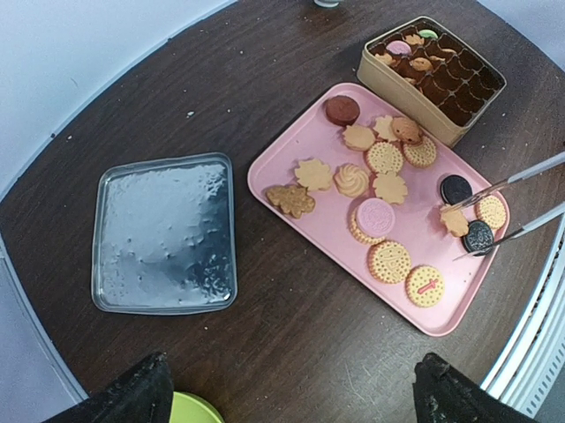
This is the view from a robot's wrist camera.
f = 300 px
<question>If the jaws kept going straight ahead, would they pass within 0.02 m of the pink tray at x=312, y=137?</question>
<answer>No</answer>
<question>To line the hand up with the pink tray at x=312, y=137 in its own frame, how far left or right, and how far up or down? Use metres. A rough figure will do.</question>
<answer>Shift 0.02 m right and 0.03 m up.</answer>
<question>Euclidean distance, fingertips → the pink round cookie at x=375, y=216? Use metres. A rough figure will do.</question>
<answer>0.25 m away.</answer>
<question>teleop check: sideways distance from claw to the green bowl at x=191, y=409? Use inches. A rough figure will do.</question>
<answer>4 in left, approximately.</answer>
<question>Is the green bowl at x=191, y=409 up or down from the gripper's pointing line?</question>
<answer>It's down in the gripper's frame.</answer>
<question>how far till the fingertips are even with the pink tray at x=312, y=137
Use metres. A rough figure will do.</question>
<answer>That'd be 0.32 m.</answer>
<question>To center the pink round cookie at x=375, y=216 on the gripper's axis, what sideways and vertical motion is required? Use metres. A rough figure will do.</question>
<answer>Move 0.09 m right and 0.04 m down.</answer>
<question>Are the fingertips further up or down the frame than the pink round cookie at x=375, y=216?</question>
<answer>The fingertips are further down in the frame.</answer>
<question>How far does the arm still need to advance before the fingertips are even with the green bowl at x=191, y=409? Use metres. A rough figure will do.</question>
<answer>0.09 m ahead.</answer>
